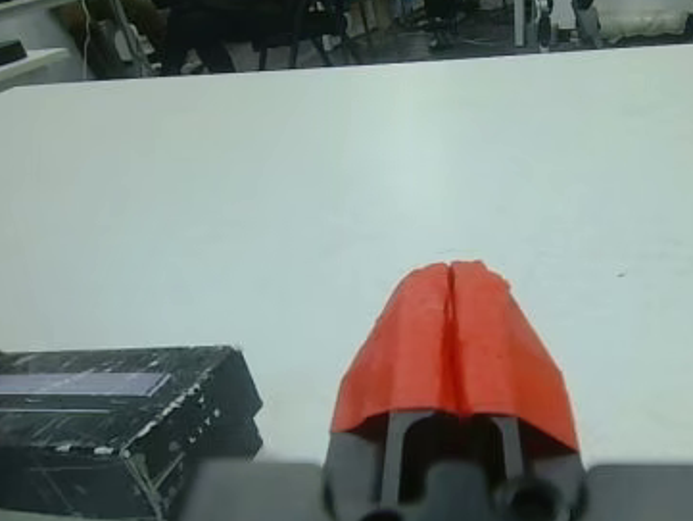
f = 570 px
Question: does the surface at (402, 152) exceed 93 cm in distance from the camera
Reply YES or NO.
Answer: NO

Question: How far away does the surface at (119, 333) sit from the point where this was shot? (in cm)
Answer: It's 30 cm away.

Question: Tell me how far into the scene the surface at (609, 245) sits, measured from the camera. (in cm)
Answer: Looks like 28 cm.

